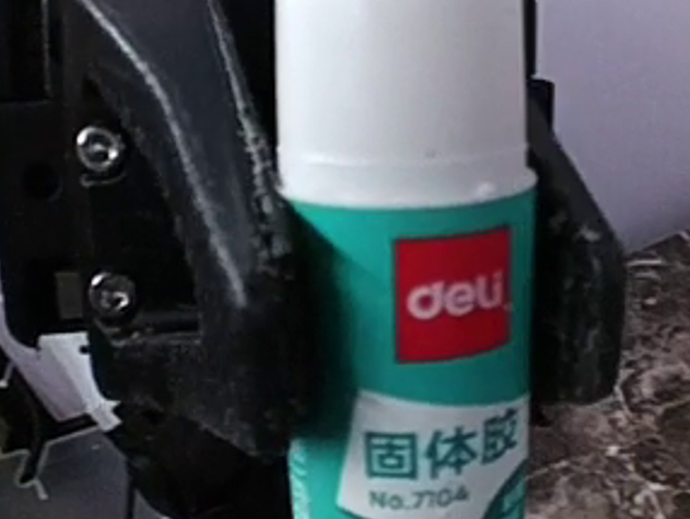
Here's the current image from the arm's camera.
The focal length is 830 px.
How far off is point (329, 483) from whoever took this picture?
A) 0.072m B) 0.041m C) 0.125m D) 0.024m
A
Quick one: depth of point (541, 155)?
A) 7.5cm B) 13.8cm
A
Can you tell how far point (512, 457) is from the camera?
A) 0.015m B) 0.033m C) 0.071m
C
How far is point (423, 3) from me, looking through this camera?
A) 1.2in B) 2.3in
B
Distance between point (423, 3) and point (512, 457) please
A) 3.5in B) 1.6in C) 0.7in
B
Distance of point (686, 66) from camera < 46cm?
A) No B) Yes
A
